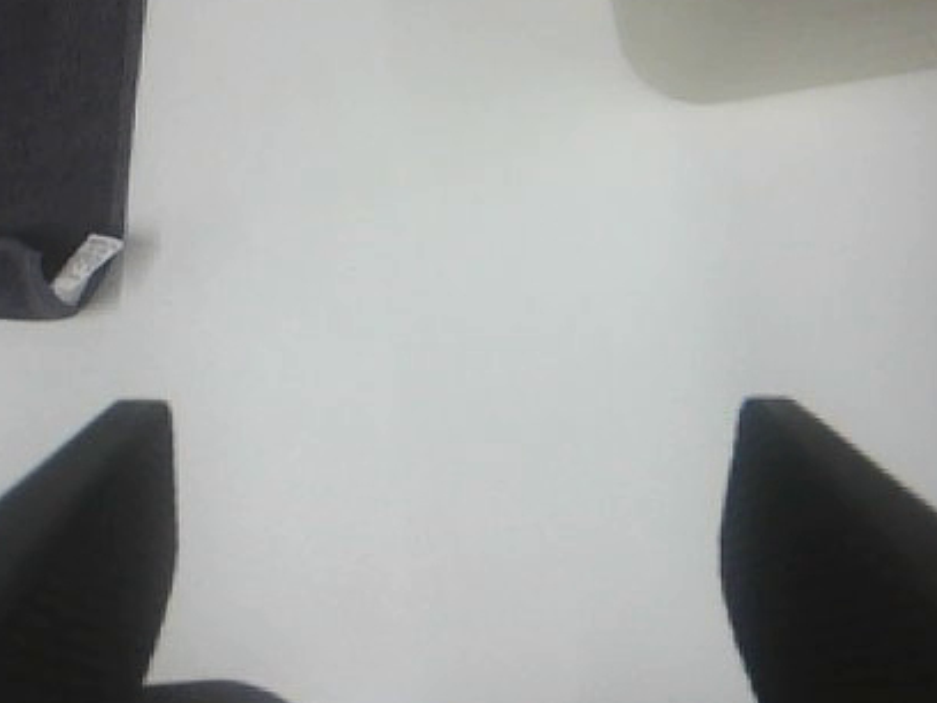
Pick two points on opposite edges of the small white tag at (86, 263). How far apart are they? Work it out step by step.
Real span ≈ 2.9 cm
Opposite edges: (58, 298), (108, 238)
Span in the image = √((108 - 58)² + (298 - 238)²) = 78 px
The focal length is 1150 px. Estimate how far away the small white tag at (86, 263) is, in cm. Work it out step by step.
Distance = focal length · real span / span in the image = 1150 · 2.9 / 78 = 42.8 cm
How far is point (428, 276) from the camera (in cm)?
43.3
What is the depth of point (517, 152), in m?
0.440
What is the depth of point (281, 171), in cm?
44.9
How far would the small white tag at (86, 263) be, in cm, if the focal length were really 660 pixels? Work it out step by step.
Distance = focal length · real span / span in the image = 660 · 2.9 / 78 = 24.5 cm
